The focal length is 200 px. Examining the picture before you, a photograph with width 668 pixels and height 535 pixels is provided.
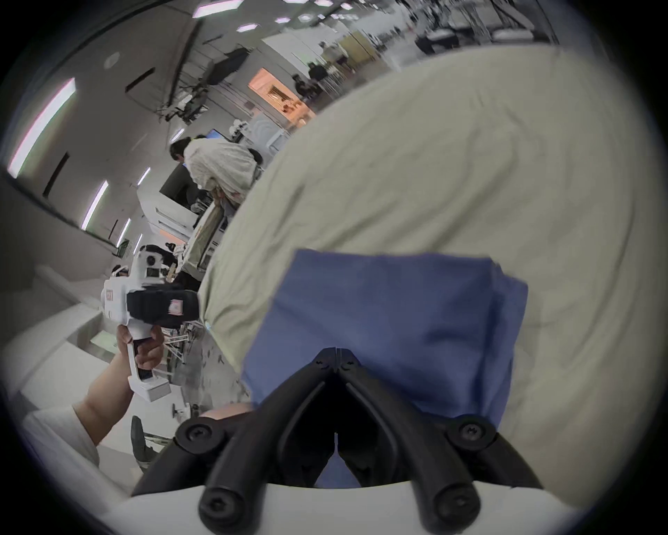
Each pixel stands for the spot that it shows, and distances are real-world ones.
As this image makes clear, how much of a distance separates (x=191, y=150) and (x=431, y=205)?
1518 mm

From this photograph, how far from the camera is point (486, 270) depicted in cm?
11.5

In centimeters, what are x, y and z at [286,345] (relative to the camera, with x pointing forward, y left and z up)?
(20.6, 5.2, -8.7)

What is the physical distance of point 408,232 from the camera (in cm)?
18.7

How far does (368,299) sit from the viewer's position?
0.169 m

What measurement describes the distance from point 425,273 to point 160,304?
279 mm

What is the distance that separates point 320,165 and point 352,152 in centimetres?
10.2

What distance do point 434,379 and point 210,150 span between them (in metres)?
1.538

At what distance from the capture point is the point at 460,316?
4.43 inches

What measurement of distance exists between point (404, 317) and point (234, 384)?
1528mm

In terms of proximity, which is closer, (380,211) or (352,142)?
(380,211)

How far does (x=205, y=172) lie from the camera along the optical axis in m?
1.087

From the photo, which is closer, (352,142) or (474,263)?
(474,263)

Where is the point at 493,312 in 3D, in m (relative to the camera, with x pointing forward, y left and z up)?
(0.095, -0.099, -0.028)

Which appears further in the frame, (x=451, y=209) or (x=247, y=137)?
(x=247, y=137)

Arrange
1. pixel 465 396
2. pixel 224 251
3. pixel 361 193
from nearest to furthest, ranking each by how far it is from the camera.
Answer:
pixel 465 396
pixel 361 193
pixel 224 251

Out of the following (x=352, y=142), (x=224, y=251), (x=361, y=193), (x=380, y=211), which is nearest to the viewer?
(x=380, y=211)

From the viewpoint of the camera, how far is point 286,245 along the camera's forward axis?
0.343 meters

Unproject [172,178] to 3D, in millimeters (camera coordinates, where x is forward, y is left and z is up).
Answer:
(4737, 5410, 2991)

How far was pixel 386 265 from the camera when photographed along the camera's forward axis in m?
0.172

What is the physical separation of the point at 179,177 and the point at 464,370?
7930 mm

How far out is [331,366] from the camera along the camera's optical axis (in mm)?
88

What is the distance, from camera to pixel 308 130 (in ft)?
2.568
